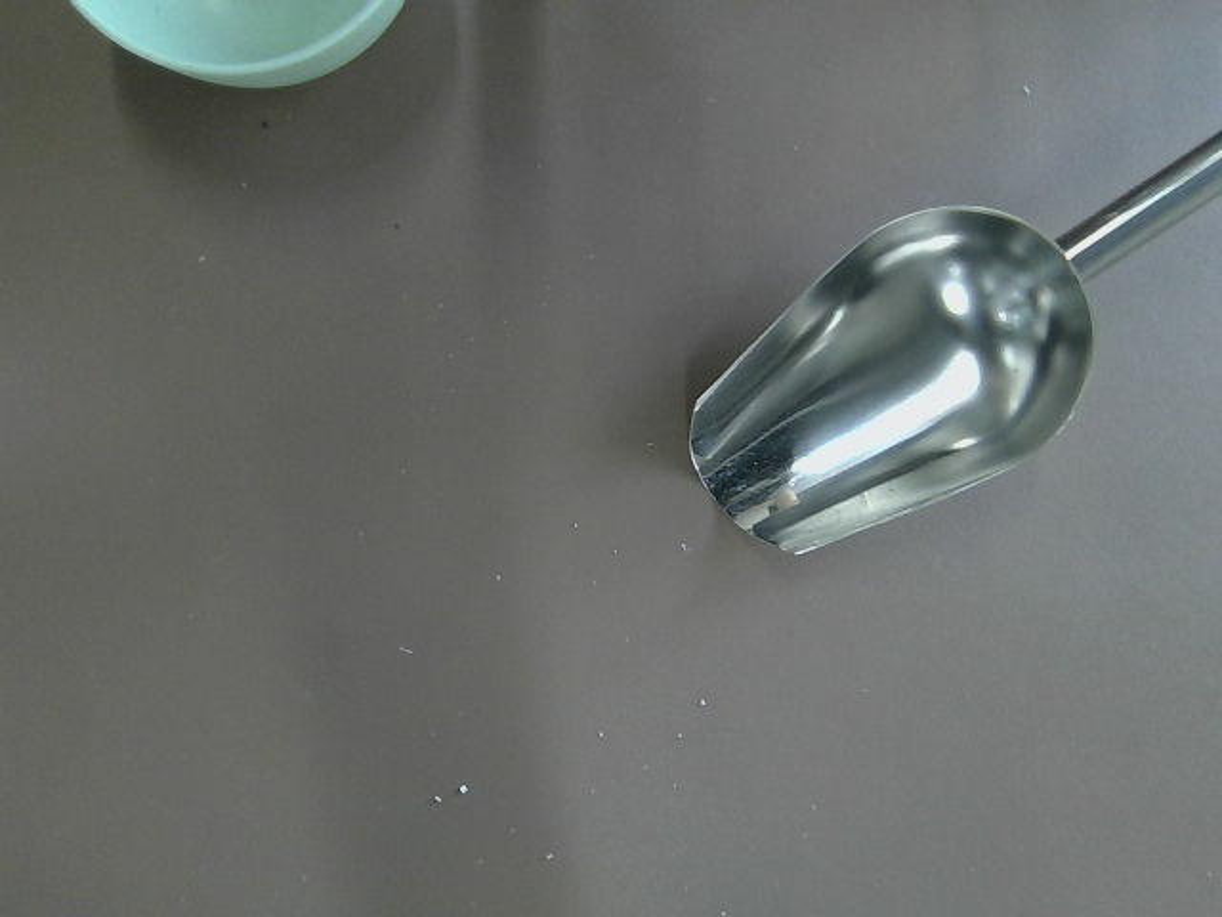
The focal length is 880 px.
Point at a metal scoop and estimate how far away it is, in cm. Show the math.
Location: (930, 362)
Edge pixels: (920, 212), (1024, 456)
Size in pixels = √((1024 - 920)² + (456 - 212)²) = 265 px
Real size ≈ 9.6 cm
Depth = focal length × real size / size in pixels = 880 × 9.6 / 265 = 31.9 cm
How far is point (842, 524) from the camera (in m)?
0.34
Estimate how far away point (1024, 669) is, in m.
0.35
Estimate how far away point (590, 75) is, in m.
0.35
